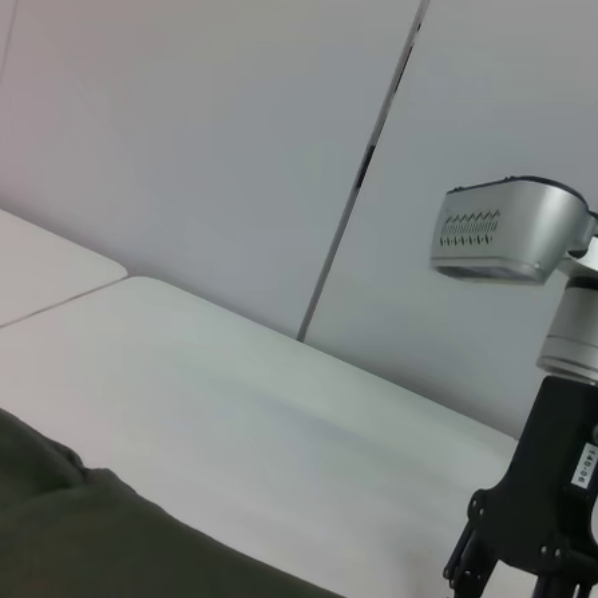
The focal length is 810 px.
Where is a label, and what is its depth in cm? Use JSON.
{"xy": [590, 455], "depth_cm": 37.6}
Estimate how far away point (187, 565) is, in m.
0.436
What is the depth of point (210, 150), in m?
0.781
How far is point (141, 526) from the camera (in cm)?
45.2
